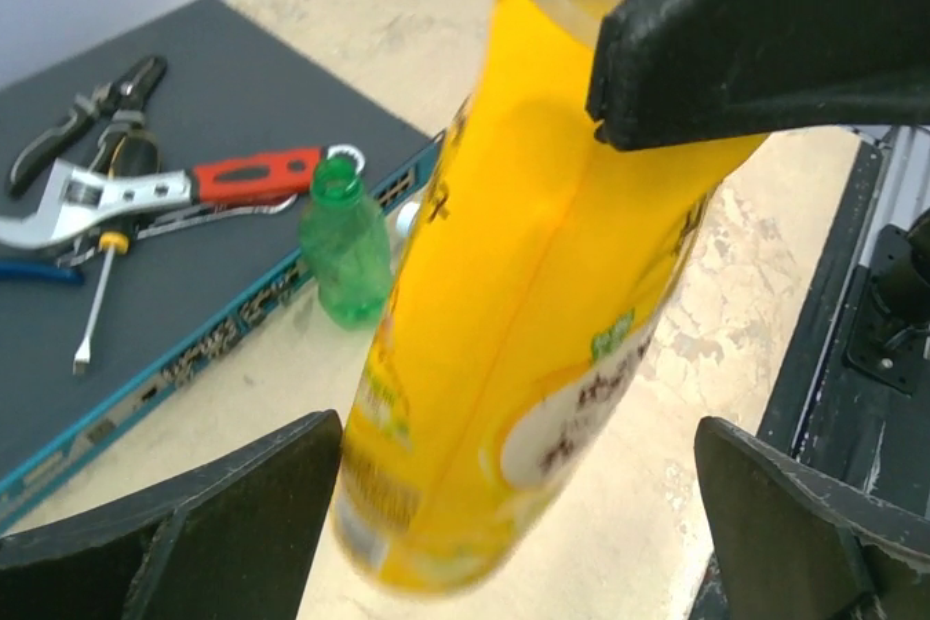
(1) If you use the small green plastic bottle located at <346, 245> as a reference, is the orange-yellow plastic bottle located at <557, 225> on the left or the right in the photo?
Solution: Right.
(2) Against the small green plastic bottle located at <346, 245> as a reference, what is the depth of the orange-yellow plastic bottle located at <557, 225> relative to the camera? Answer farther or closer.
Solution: Closer.
